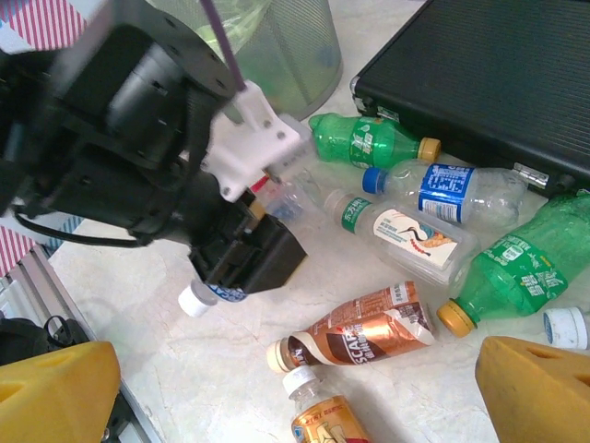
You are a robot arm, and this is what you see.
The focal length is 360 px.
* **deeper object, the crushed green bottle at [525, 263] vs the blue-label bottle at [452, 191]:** blue-label bottle
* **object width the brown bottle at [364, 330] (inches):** 2
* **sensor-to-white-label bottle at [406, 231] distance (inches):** 13
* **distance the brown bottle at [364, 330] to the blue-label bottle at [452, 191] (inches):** 6
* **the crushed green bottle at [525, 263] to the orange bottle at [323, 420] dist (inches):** 8
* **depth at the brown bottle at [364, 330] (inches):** 12
